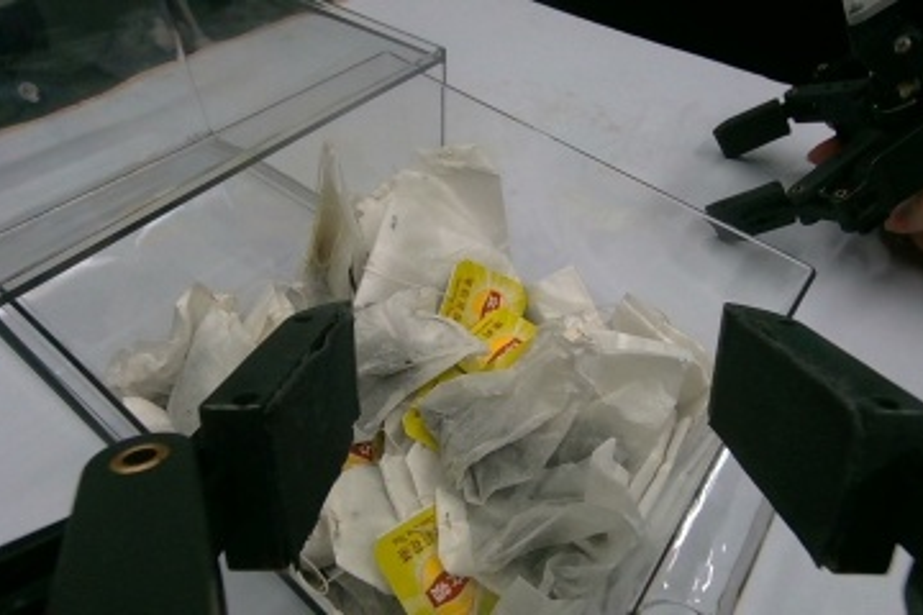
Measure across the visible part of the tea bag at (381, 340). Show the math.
Physical size ≈ 2.8 cm
Edge pixels: (360, 312), (416, 385)
Apparent size = √((416 - 360)² + (385 - 312)²) = 92 px
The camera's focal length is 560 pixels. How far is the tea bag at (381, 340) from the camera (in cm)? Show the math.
Distance = focal length × physical size / apparent size = 560 × 2.8 / 92 = 17.0 cm
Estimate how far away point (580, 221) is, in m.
0.20
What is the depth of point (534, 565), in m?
0.14
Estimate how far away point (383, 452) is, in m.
0.17
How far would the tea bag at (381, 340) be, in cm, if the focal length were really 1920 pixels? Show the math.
Distance = focal length × physical size / apparent size = 1920 × 2.8 / 92 = 58.4 cm
